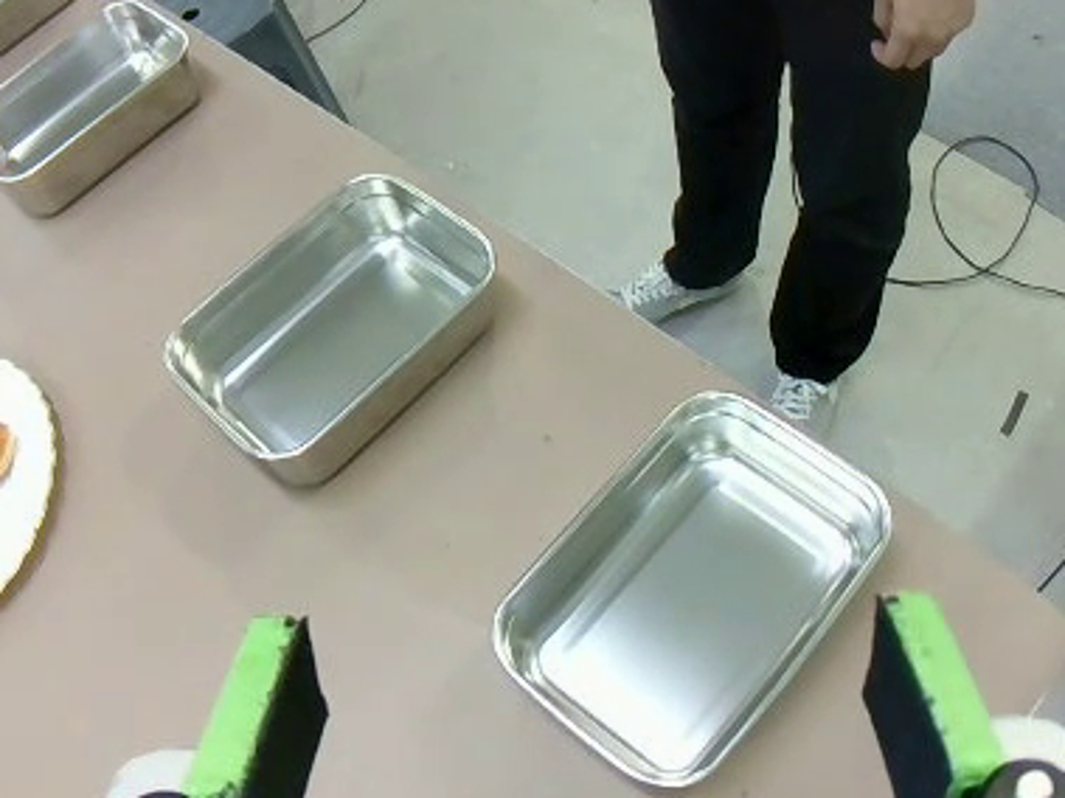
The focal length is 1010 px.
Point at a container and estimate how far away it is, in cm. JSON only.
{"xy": [698, 583], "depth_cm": 51.7}
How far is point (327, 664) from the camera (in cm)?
51.4
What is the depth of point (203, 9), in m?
1.578
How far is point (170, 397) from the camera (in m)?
0.617
